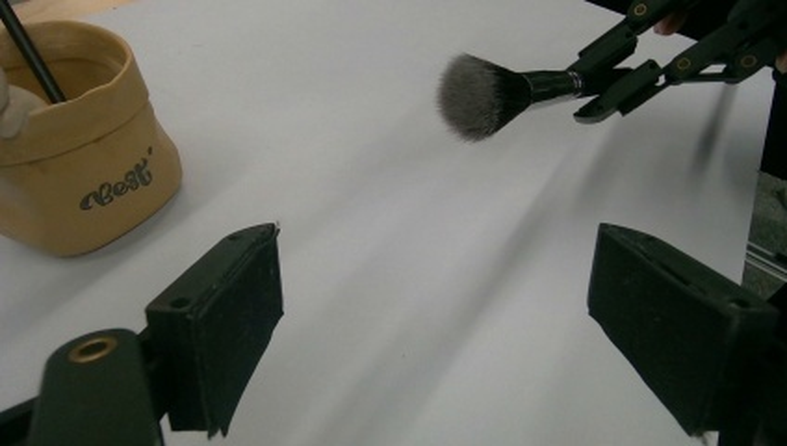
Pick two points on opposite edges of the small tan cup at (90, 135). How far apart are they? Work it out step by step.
Real size ≈ 10.4 cm
Endpoints: (90, 26), (90, 249)
Size in pixels = 249 - 26 = 223 px
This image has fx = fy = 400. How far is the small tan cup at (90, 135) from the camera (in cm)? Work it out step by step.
Distance from the camera = focal length * real size / size in pixels = 400 * 10.4 / 223 = 18.7 cm
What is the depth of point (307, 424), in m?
0.164
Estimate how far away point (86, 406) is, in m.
0.051
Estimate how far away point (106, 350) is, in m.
0.061
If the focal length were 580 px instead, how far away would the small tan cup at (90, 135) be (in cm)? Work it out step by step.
Distance from the camera = focal length * real size / size in pixels = 580 * 10.4 / 223 = 27.0 cm
